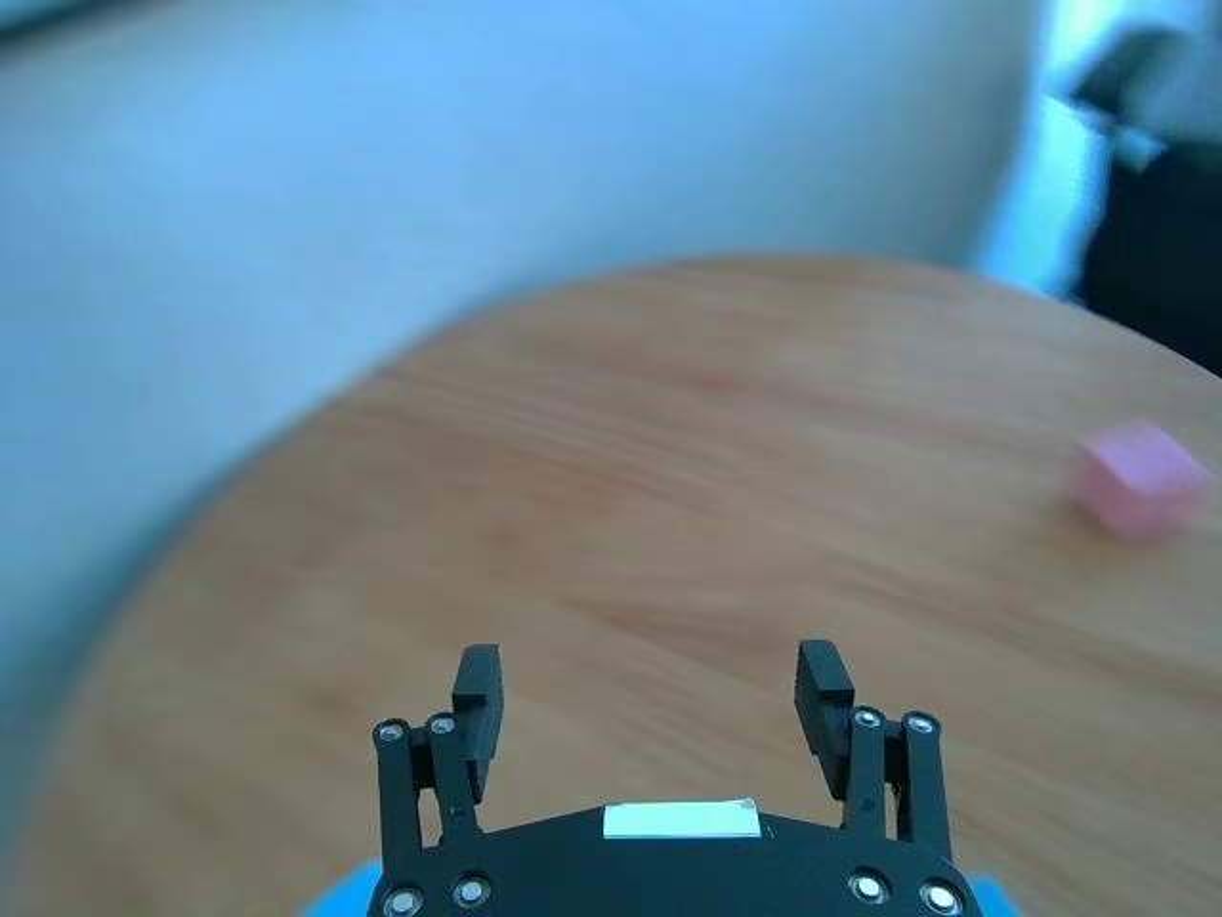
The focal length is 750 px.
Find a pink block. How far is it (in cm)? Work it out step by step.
Location: (1142, 486)
Edges: (1091, 438), (1183, 524)
Size in the image = √((1183 - 1091)² + (524 - 438)²) = 126 px
Actual size ≈ 5.4 cm
Depth = focal length · actual size / size in the image = 750 · 5.4 / 126 = 32.1 cm
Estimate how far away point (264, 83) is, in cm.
40.3
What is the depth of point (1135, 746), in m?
0.26
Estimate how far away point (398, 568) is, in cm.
38.9
